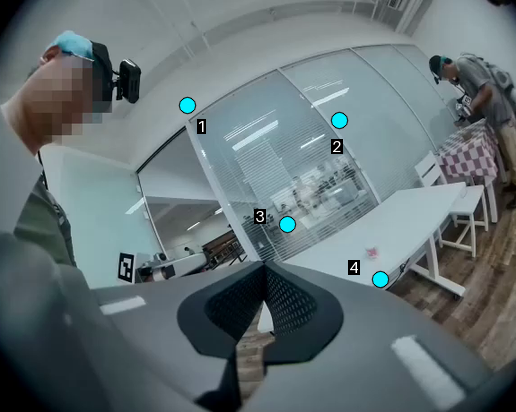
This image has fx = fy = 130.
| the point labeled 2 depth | 907 mm. |
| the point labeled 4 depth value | 328 mm. |
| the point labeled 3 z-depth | 1033 mm. |
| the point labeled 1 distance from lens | 1165 mm. |
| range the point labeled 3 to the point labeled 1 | 1581 mm. |
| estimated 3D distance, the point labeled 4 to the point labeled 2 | 1178 mm. |
